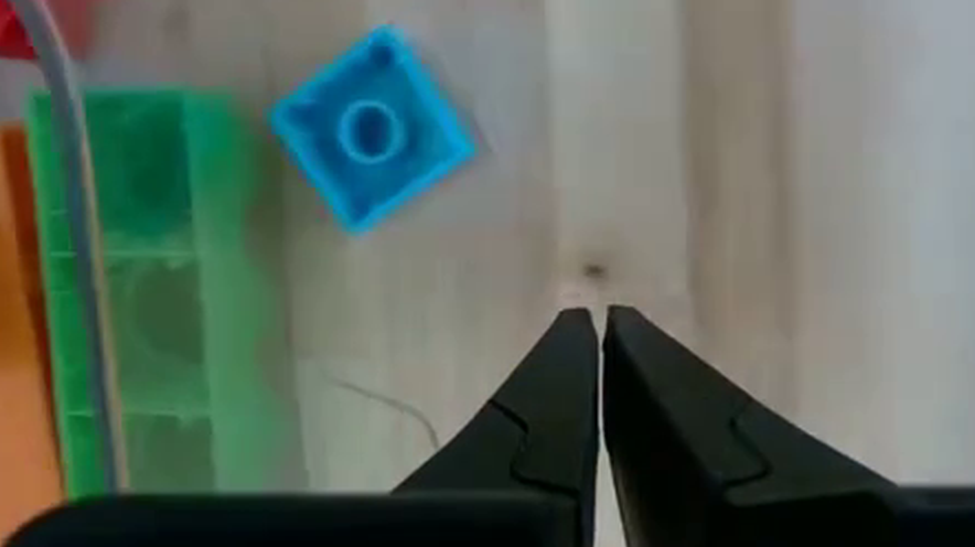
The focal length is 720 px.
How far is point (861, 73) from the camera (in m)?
0.167
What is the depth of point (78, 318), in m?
0.140
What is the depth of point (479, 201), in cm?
17.5
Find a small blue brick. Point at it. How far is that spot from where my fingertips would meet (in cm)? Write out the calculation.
Where the fingertips would meet: pixel (610, 347), depth ~ 10.9 cm
Small blue brick: pixel (376, 135), depth ~ 15.5 cm
Forward = object depth - fingertip depth = 15.5 - 10.9 = 4.6 cm
Right of the fingertips ~ -4.6 cm
Down from the fingertips ~ -3.8 cm
Distance = sqrt(forward**2 + right**2 + down**2) = sqrt(4.6**2 + (-4.6)**2 + (-3.8)**2) = 7.5 cm
